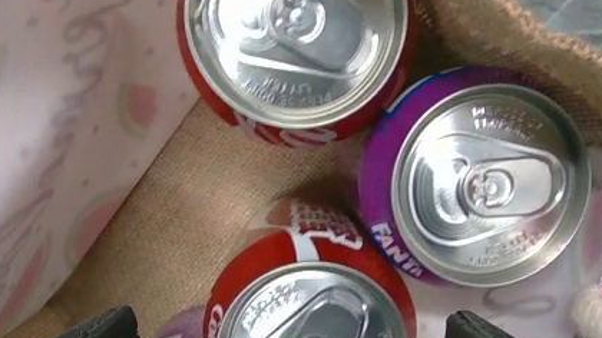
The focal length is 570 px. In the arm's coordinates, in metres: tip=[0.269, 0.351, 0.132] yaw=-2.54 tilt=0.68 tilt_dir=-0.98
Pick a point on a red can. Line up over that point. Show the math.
Red can: pixel (297, 23)
Spot straight below the gripper: (301, 309)
Gap right in the picture: about 0.000 m
Gap up in the picture: about 0.074 m
Picture right, in the arm's axes = (cos(yaw), sin(yaw)) = (cos(-2.54), sin(-2.54)) = (-0.824, -0.566)
Picture up, in the arm's axes = (-sin(yaw), cos(yaw)) = (0.566, -0.824)
Move = gap right * picture right + gap up * picture up = 0.000 * (-0.824, -0.566) + 0.074 * (0.566, -0.824) = (0.042, -0.061) m
New position = tip + move = (0.269, 0.351) + (0.042, -0.061) = (0.311, 0.290) m
Length of the move = sqrt(0.042^2 + (-0.061)^2) = 0.074 m
Lined up before the move (within 0.02 m)? 0.074 >= 0.02, so no
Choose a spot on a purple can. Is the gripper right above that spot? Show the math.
Purple can: pixel (476, 174)
Spot straight below the gripper: (301, 309)
Gap right in the picture: about 0.046 m
Gap up in the picture: about 0.037 m
Picture right, in the arm's axes = (cos(yaw), sin(yaw)) = (cos(-2.54), sin(-2.54)) = (-0.824, -0.566)
Picture up, in the arm's axes = (-sin(yaw), cos(yaw)) = (0.566, -0.824)
Move = gap right * picture right + gap up * picture up = 0.046 * (-0.824, -0.566) + 0.037 * (0.566, -0.824) = (-0.017, -0.057) m
New position = tip + move = (0.269, 0.351) + (-0.017, -0.057) = (0.252, 0.294) m
Length of the move = sqrt((-0.017)^2 + (-0.057)^2) = 0.059 m
Lined up (within 0.02 m)? 0.059 >= 0.02, so no
